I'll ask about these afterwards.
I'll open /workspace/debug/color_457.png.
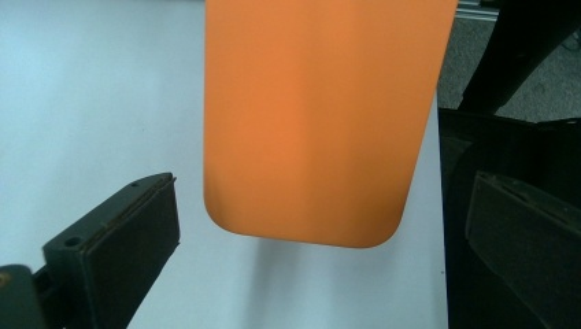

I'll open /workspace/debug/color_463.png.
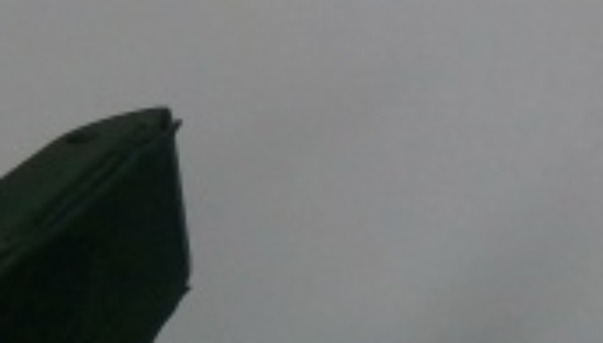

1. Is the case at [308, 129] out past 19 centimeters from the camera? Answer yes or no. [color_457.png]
No
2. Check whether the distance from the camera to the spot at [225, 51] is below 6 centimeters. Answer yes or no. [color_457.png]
No
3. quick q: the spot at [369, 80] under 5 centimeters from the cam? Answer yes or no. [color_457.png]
No
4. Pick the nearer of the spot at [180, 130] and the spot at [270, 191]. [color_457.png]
The spot at [270, 191] is closer to the camera.
